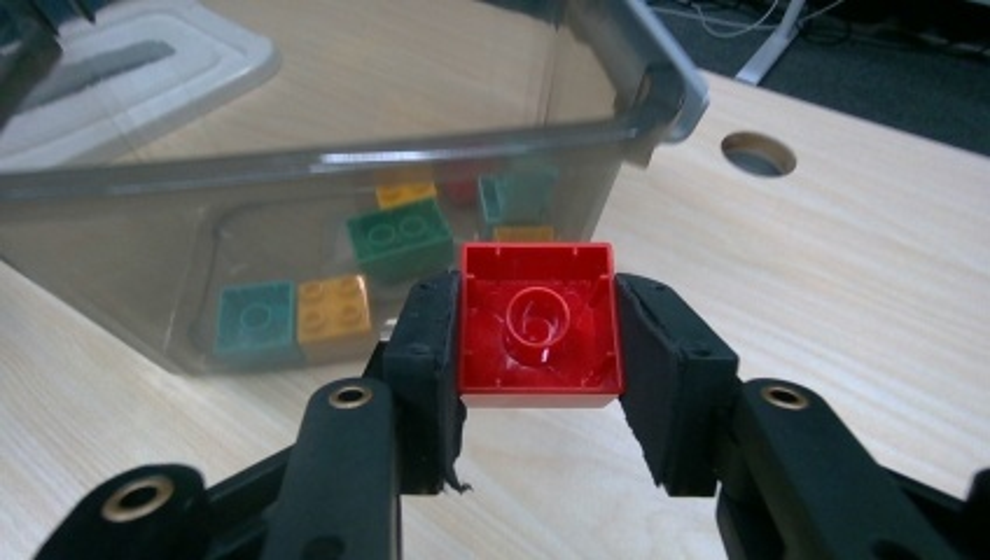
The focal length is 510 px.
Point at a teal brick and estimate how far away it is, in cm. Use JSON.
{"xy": [400, 236], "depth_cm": 17.1}
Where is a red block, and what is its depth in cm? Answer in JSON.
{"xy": [538, 360], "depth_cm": 9.6}
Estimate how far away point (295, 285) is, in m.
0.183
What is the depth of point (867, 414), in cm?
22.9
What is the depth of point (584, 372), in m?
0.098
